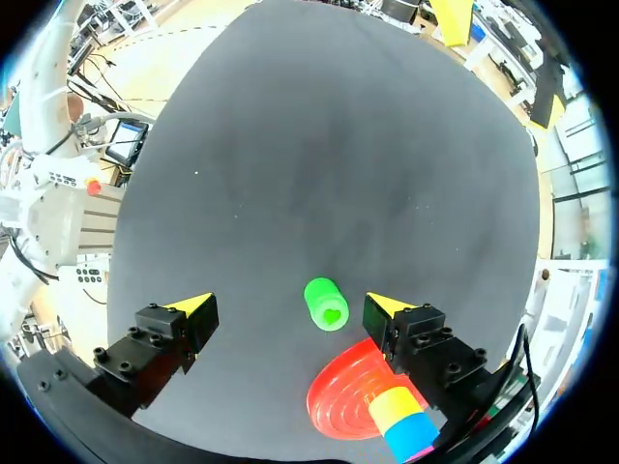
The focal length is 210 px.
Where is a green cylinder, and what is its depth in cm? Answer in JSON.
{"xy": [326, 304], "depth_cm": 11.3}
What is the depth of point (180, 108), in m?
0.175
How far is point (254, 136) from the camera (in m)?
0.172
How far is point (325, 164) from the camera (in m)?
0.171
